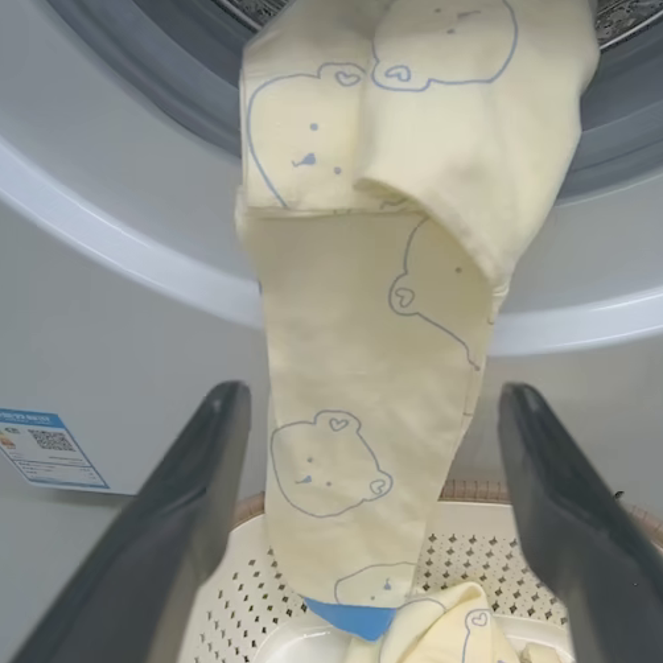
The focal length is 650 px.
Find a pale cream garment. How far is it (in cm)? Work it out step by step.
Pixel: (419, 69)
Opposite edges: (236, 214), (495, 311)
Size in pixels = sqrt((495 - 236)**2 + (311 - 214)**2) = 277 px
Real size ~ 10.9 cm
Distance = focal length * real size / size in pixels = 650 * 10.9 / 277 = 25.6 cm
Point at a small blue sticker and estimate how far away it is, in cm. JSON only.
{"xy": [32, 436], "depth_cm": 41.0}
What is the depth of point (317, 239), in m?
0.252
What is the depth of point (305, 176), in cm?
23.8
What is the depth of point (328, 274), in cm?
26.1
